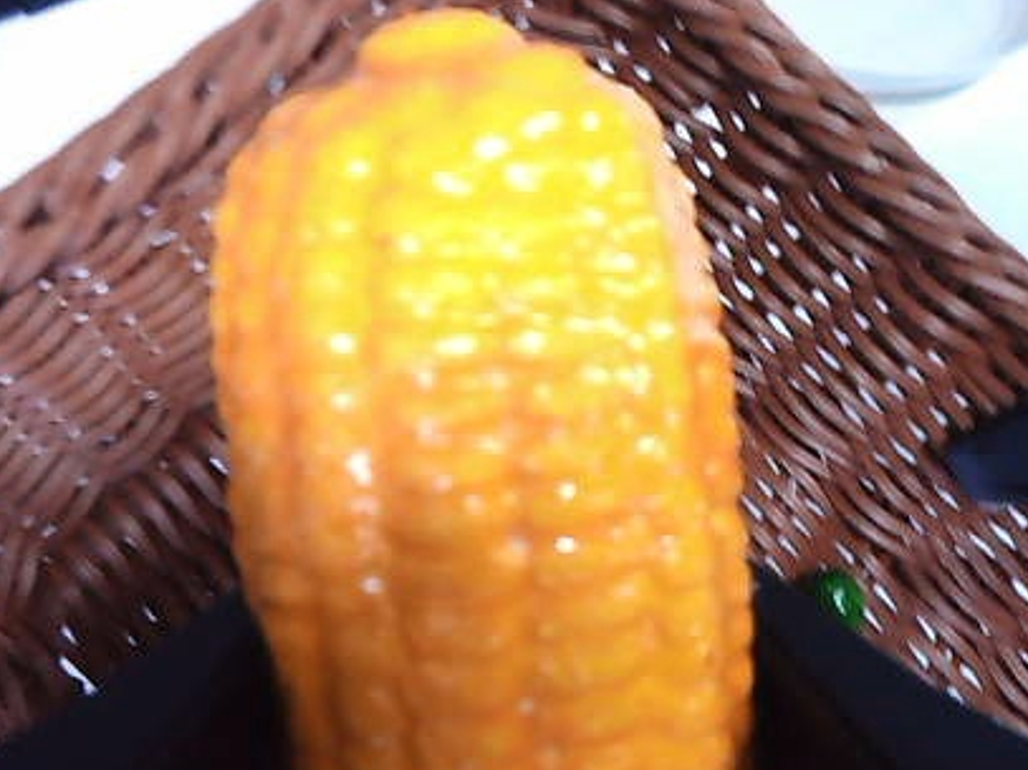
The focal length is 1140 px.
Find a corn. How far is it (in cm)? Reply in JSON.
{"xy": [473, 359], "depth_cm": 9.3}
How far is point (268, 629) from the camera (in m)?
0.105
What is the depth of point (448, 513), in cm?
9.4
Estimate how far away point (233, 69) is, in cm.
23.1
